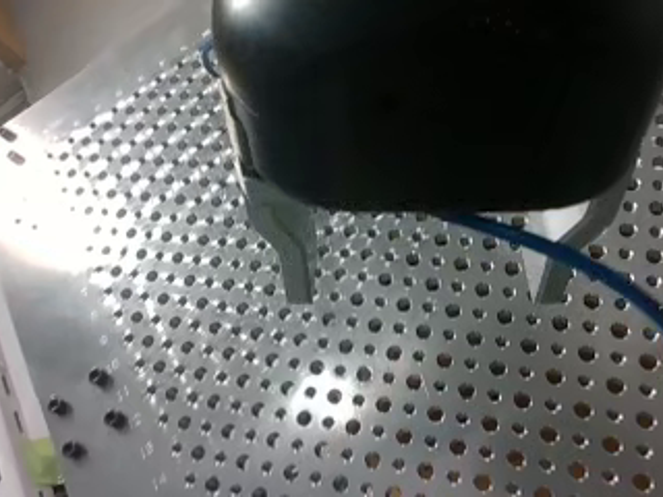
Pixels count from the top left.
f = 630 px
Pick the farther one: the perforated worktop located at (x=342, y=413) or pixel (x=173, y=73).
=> Pixel (x=173, y=73).
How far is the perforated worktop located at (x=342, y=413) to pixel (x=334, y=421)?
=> 6 mm.
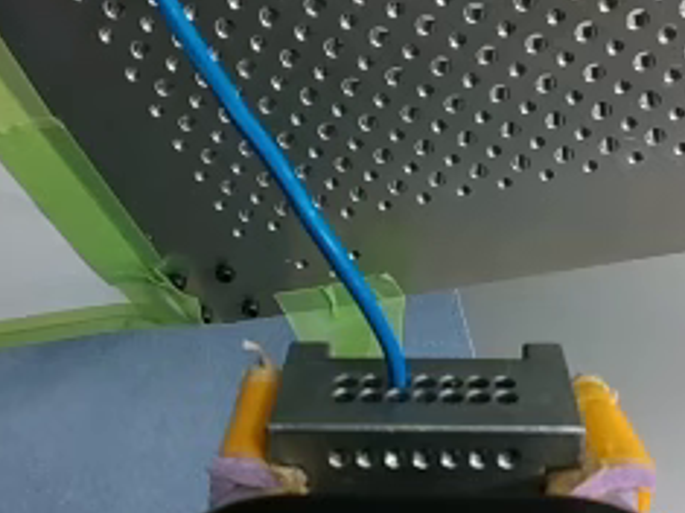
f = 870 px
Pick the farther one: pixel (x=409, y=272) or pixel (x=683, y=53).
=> Pixel (x=409, y=272).
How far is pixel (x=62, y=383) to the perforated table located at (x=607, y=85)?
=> 473 mm.
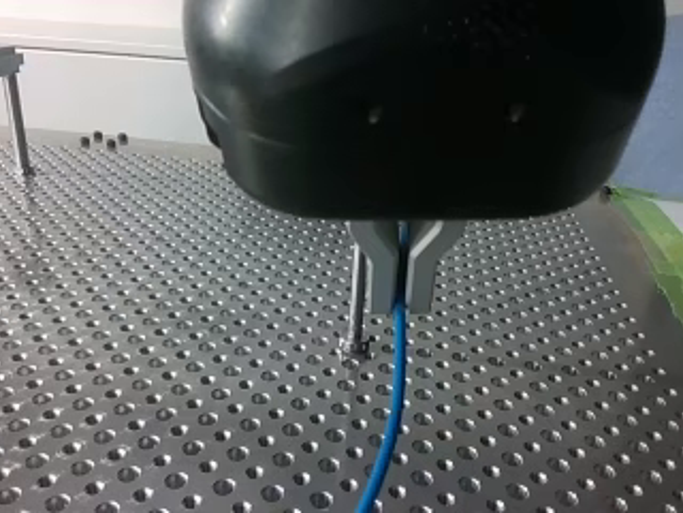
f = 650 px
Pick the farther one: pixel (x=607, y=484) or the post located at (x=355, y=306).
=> The post located at (x=355, y=306).
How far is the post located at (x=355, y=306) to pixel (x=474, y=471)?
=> 112 mm.
